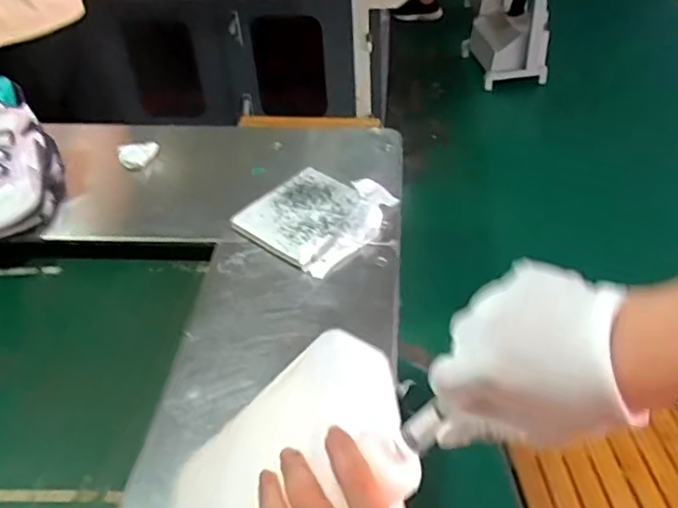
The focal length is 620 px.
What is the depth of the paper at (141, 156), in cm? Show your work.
Edge pixels: (117, 155), (159, 151)
Physical span ~ 6.6 cm
Apparent span = sqrt((159 - 117)**2 + (155 - 151)**2) = 42 px
Distance from the camera = focal length * physical span / apparent span = 620 * 6.6 / 42 = 97.4 cm
